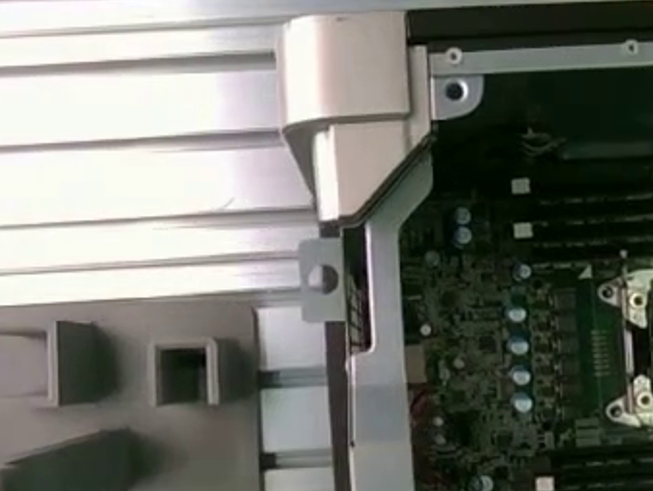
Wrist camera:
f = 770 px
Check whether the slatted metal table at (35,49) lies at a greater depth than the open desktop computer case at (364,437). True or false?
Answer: true
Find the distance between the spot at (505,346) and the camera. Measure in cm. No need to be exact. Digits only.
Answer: 35
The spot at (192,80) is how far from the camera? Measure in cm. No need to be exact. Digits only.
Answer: 40
